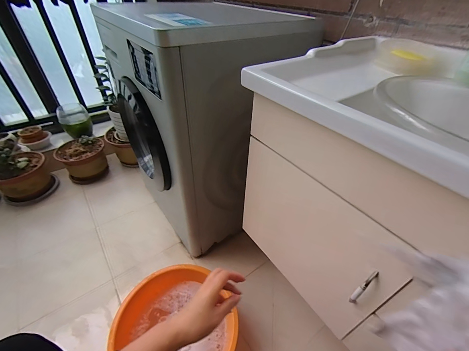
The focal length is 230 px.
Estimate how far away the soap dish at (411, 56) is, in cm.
53.9
